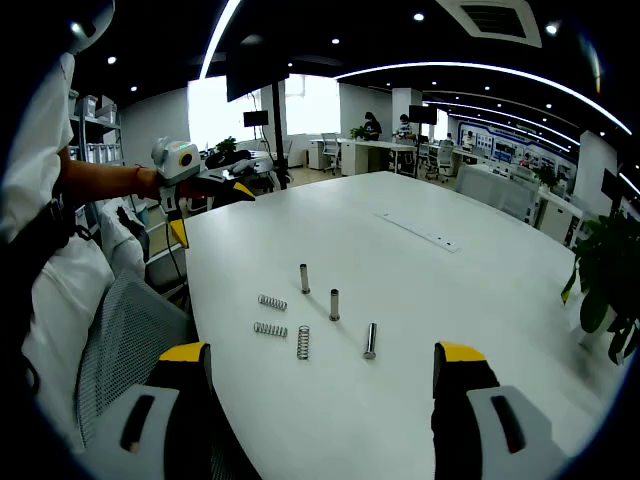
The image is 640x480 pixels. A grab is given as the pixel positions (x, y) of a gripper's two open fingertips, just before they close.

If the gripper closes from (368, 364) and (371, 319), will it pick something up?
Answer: Yes

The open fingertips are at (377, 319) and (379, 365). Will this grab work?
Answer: No

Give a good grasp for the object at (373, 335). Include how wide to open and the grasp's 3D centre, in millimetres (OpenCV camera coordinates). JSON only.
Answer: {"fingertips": [[371, 317], [371, 367]], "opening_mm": 90, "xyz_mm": [69, 134, 280]}

